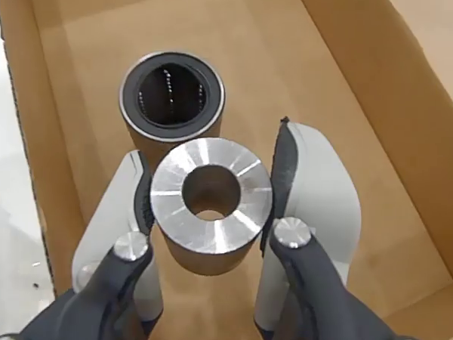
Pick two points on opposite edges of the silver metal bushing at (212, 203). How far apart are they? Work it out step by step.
Physical size ≈ 3.6 cm
Edge pixels: (160, 230), (267, 175)
Size in the image = sqrt((267 - 160)^2 + (230 - 175)^2) = 120 px
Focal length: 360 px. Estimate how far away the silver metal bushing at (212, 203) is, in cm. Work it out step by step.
Distance = focal length * physical size / size in the image = 360 * 3.6 / 120 = 10.8 cm
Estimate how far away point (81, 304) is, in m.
0.073
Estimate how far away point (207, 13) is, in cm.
27.2
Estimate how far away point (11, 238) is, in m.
0.214
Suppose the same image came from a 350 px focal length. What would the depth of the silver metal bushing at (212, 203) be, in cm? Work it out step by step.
Distance = focal length * physical size / size in the image = 350 * 3.6 / 120 = 10.5 cm
